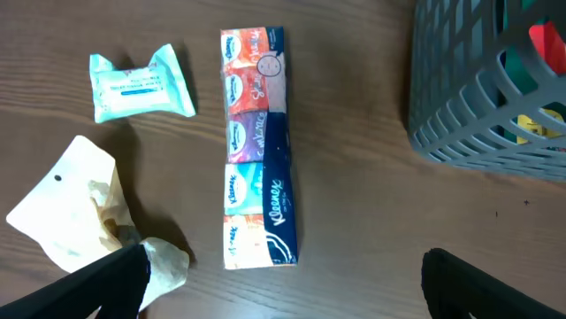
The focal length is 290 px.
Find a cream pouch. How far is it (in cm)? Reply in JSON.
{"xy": [71, 213], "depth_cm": 33.2}
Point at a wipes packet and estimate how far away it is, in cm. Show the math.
Pixel: (141, 84)
Endpoints: (92, 89), (185, 79)
Size in the image = √((185 - 92)² + (89 - 79)²) = 94 px
Actual size ≈ 11.2 cm
Depth = focal length · actual size / size in the image = 290 · 11.2 / 94 = 34.6 cm
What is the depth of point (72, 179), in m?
0.326
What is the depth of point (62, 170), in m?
0.326
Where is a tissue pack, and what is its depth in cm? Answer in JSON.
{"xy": [256, 151], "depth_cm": 29.9}
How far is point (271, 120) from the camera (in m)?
0.305
